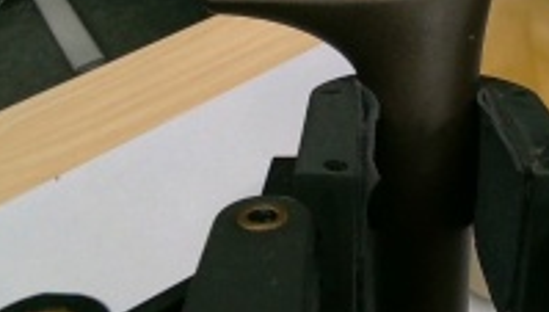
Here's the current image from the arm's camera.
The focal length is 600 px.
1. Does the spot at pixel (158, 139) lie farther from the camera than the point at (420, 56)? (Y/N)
Y.
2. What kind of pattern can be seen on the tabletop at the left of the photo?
It has light and dark streaks like wood grain.
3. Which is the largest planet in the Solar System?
Jupiter
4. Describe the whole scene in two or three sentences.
Black gripper fingers are positioned on either side of a dark brown, smooth object that flares out at the top. Behind them is a light tan surface with a white sheet-like area on it. A dark area with a grey strip is visible in the upper left corner.
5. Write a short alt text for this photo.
A black robotic gripper reaches around a dark, flared object near a white sheet on a tan surface.
